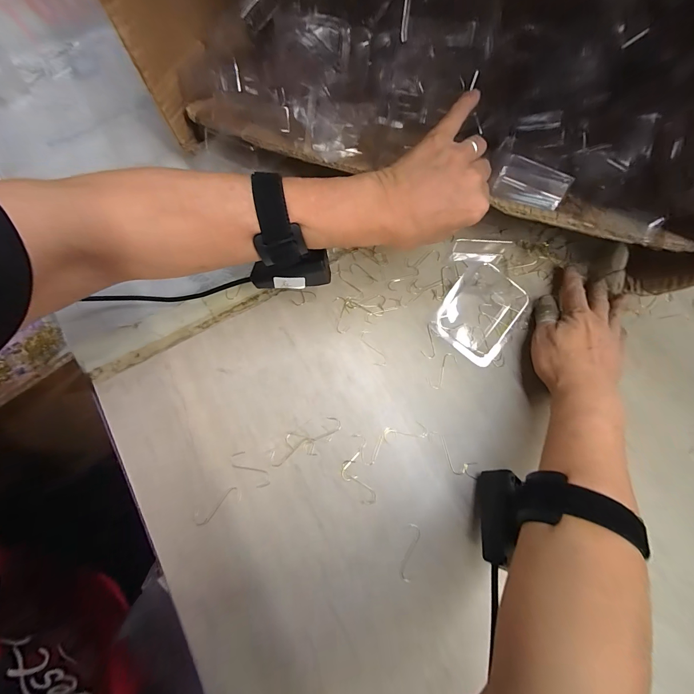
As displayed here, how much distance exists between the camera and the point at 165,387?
31.3 centimetres

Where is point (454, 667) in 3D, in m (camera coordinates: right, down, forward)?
(0.083, 0.247, 0.247)

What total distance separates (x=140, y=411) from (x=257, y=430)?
0.376ft

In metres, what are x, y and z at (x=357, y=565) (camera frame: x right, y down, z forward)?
(0.009, 0.180, 0.265)

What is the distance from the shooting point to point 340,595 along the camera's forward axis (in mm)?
258

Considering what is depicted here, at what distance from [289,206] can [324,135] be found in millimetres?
192

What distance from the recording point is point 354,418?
307 millimetres

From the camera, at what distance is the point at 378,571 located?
26.2 cm

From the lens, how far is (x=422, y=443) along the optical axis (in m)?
0.302

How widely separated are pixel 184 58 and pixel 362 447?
0.416 meters

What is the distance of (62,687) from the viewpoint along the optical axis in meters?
0.205

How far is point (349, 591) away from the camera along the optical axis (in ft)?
0.849

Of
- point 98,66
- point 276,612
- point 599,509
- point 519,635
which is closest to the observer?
point 519,635

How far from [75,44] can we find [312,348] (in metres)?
0.562

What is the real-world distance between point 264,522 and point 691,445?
0.413 meters

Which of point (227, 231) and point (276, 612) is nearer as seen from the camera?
point (227, 231)

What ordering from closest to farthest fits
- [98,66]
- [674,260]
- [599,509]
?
[599,509], [674,260], [98,66]

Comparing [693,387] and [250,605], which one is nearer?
[250,605]

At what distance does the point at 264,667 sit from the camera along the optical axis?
24.5cm

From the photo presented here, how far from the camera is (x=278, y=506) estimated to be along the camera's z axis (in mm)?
282

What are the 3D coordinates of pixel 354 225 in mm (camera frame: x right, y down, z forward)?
(6, -93, 246)

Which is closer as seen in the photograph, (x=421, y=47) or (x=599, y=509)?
(x=599, y=509)

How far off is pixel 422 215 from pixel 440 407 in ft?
0.583
